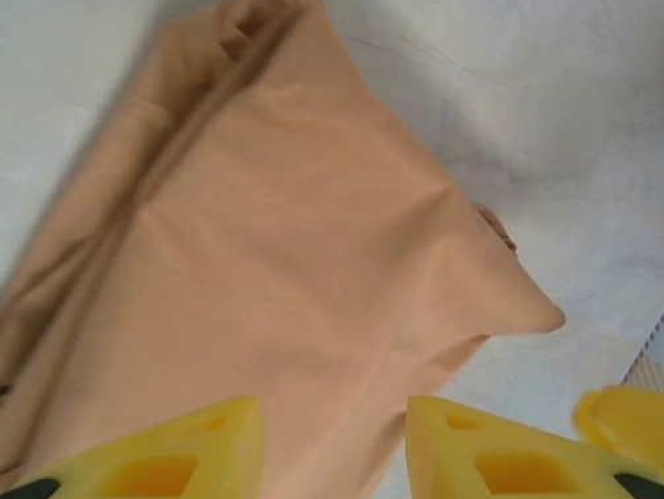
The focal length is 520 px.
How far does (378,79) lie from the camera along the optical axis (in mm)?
200

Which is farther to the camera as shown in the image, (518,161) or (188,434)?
(518,161)

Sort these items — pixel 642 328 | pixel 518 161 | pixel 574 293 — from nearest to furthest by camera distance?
pixel 518 161 → pixel 574 293 → pixel 642 328

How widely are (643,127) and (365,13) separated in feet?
0.847

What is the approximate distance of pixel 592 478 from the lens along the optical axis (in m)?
0.064

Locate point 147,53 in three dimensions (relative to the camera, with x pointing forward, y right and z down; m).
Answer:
(0.149, -0.054, -0.058)

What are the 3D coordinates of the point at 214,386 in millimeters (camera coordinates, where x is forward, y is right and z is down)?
(179, -40, 47)

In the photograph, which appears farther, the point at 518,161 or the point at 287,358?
the point at 518,161

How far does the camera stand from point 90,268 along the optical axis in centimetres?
16.1

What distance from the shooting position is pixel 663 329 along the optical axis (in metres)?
0.634

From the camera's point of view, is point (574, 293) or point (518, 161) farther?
point (574, 293)

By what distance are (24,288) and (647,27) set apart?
13.46 inches

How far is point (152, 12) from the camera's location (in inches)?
5.68

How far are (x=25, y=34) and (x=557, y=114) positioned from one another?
25.6 centimetres

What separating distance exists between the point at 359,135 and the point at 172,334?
88mm

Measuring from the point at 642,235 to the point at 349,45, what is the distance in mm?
358

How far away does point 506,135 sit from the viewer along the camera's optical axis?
264 millimetres

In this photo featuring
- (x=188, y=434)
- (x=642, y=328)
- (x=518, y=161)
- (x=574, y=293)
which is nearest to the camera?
(x=188, y=434)

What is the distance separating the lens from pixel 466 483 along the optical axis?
0.063 m

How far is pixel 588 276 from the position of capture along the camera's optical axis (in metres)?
0.404

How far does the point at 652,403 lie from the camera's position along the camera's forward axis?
0.610 feet

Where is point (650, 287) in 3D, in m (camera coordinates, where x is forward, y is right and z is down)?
(0.500, 0.308, 0.036)

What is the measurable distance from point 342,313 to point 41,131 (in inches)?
4.33
